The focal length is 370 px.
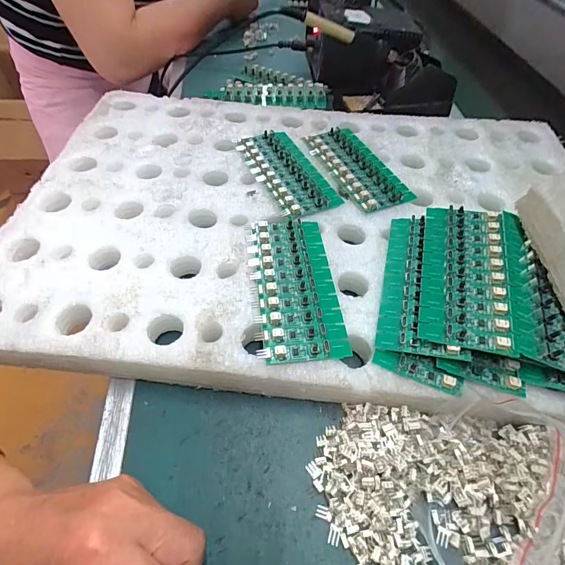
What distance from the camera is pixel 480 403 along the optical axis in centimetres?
25.5

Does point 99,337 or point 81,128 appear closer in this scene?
point 99,337

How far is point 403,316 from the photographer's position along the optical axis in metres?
0.278

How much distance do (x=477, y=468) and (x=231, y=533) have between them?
16.5cm

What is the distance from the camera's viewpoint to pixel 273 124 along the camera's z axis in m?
0.466

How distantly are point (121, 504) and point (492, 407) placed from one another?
0.782ft

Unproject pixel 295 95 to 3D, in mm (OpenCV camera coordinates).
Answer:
(17, -254, 509)

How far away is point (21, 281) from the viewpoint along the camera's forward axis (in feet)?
0.972

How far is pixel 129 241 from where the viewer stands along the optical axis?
1.071 feet

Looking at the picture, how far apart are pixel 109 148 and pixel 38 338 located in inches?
9.47

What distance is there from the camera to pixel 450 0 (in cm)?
92.5

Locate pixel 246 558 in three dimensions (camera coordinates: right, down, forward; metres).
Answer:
(-0.022, 0.165, 0.221)

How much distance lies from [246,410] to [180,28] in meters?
0.618

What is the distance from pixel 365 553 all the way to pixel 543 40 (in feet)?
2.615

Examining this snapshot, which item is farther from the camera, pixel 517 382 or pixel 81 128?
pixel 81 128

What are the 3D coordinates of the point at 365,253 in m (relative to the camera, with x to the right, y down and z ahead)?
(0.074, -0.026, 0.333)

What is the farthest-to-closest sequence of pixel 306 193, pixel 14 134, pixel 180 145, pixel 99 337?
pixel 14 134
pixel 180 145
pixel 306 193
pixel 99 337

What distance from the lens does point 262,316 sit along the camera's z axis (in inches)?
11.11

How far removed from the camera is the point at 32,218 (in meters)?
0.338

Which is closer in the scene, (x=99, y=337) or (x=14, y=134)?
(x=99, y=337)

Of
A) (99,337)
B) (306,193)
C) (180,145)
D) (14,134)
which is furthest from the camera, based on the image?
(14,134)

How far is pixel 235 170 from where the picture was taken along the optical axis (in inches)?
15.72

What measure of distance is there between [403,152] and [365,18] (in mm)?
264
